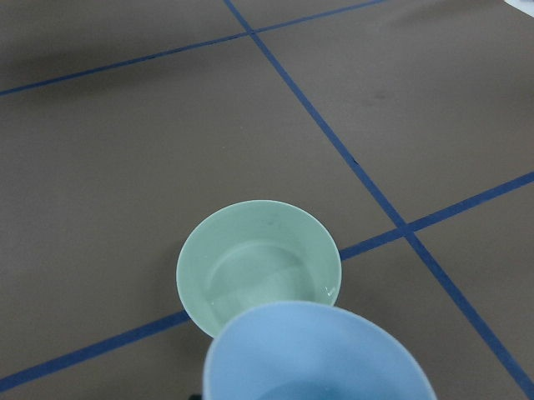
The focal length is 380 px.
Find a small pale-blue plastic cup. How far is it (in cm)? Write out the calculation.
Pixel: (286, 350)
Edge pixels: (209, 350), (406, 350)
Apparent size = 406 - 209 = 197 px
True size ≈ 8.4 cm
Depth = focal length * true size / apparent size = 380 * 8.4 / 197 = 16.2 cm
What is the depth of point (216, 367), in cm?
15.5
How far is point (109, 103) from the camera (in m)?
0.477
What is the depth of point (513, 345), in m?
0.280
